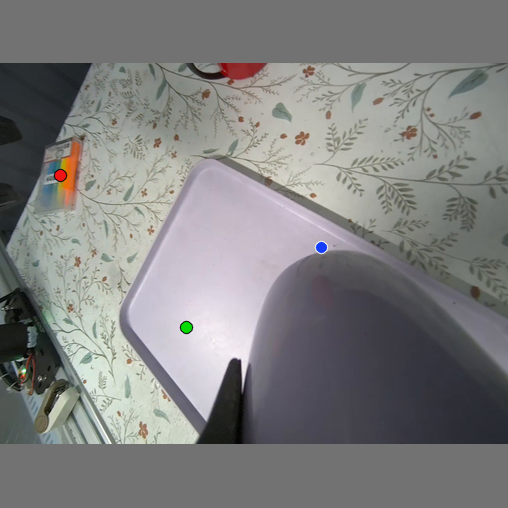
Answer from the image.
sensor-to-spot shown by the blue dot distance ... 9.1 in
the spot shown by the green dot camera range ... 11.1 in
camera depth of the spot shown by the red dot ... 16.1 in
